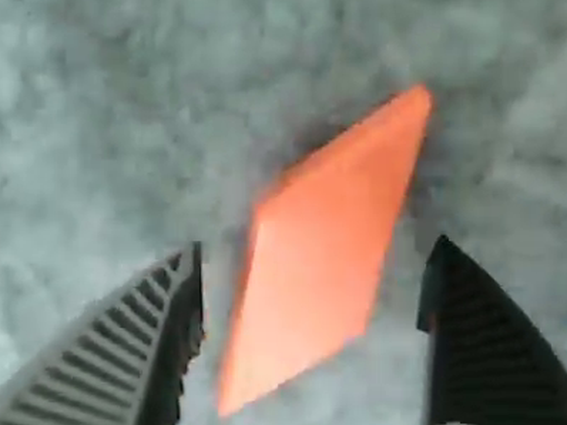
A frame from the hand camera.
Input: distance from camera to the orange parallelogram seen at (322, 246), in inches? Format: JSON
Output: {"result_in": 4.5}
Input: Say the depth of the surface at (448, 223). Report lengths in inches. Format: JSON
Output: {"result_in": 4.8}
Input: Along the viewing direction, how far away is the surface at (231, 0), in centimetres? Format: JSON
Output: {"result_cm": 10.2}
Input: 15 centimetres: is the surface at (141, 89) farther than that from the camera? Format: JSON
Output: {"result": false}
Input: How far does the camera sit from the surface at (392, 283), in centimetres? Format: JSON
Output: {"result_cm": 12.8}
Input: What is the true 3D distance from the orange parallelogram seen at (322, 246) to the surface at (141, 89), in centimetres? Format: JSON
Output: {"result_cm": 4.1}
